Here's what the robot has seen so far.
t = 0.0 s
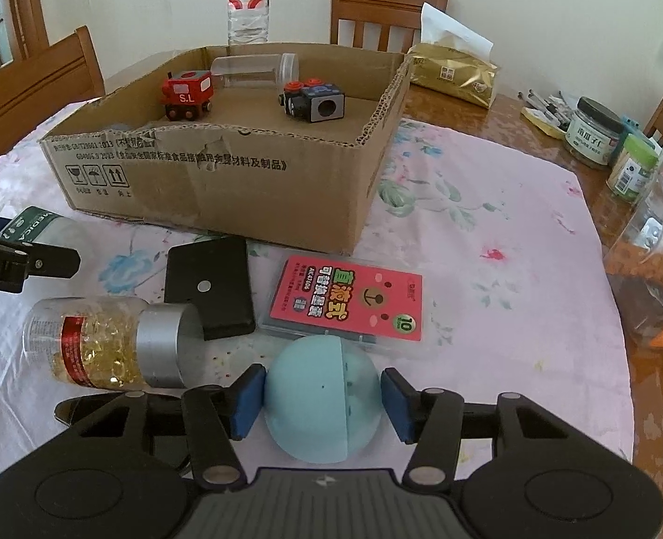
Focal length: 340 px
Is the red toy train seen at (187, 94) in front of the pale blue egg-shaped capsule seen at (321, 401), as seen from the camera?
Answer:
nope
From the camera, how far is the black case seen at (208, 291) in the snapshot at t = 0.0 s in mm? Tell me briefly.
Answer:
Around 182mm.
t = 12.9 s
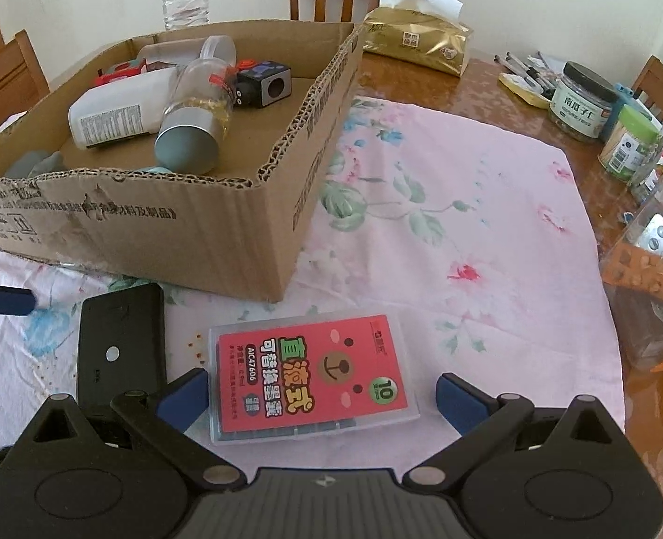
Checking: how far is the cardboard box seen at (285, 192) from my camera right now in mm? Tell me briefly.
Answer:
130mm or so.
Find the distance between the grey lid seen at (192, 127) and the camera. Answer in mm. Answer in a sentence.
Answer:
It's about 167mm away.
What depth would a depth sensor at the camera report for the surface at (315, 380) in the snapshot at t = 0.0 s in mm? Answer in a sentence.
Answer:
The camera is 121mm from the surface at (315, 380) in the snapshot at t = 0.0 s.
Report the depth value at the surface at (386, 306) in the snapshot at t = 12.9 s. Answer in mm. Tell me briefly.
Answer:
Maybe 170mm.
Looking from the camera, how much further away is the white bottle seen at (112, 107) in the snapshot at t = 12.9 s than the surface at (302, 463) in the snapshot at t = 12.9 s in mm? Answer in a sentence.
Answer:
The white bottle seen at (112, 107) in the snapshot at t = 12.9 s is farther by 68mm.
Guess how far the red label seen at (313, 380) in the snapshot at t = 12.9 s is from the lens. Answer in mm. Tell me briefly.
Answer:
About 138mm.
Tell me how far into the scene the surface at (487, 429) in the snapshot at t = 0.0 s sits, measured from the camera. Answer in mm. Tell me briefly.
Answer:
Maybe 85mm.
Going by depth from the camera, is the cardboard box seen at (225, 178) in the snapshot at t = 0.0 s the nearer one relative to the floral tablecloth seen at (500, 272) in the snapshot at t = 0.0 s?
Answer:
yep
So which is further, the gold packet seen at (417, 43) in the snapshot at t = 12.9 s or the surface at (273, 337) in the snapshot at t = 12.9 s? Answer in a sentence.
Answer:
The farther one is the gold packet seen at (417, 43) in the snapshot at t = 12.9 s.
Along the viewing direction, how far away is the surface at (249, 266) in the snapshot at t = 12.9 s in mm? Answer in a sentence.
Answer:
It's about 137mm away.
